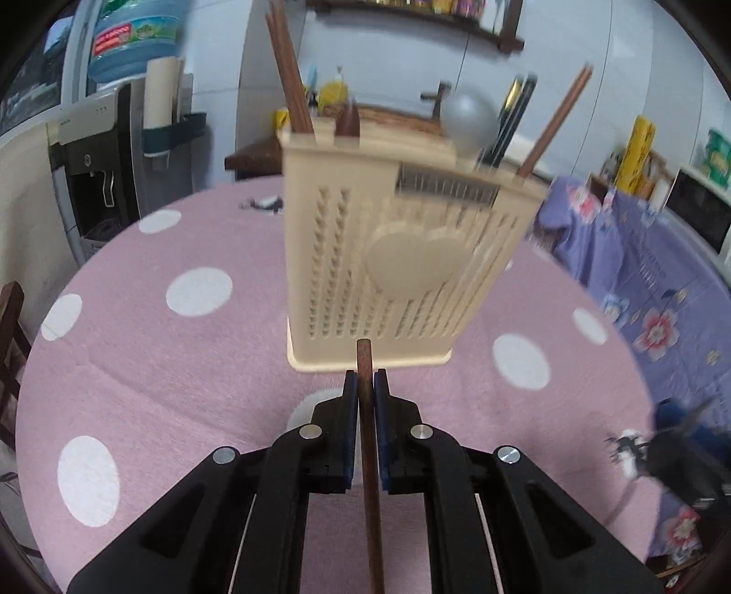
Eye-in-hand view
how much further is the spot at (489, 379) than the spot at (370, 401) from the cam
About 107 millimeters.

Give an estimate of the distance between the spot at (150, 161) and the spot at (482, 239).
About 735 millimeters.

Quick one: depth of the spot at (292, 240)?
About 121 millimeters.

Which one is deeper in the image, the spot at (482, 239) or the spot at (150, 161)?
The spot at (150, 161).

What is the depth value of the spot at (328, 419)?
About 86 millimeters.

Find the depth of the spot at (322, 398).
About 182 millimeters.

